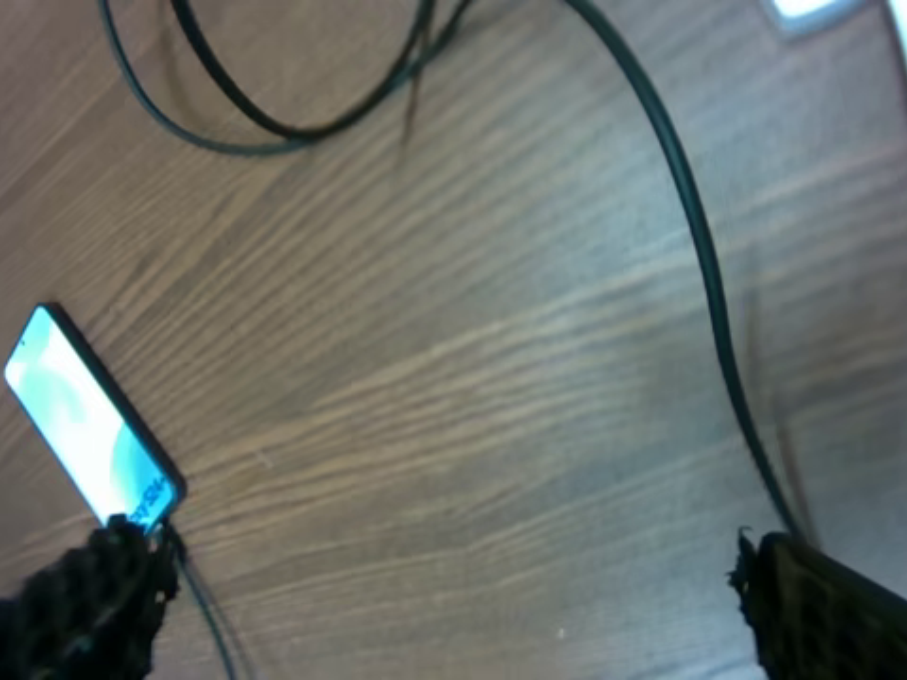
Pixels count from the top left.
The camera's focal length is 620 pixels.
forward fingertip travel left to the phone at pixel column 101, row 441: 24.3 centimeters
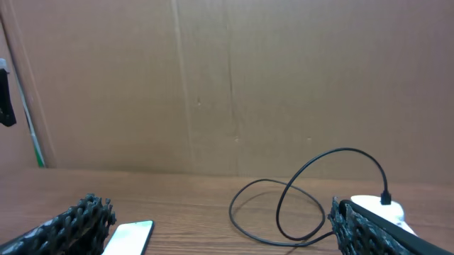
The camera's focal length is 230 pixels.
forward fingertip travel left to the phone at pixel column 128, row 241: 22.4 centimeters
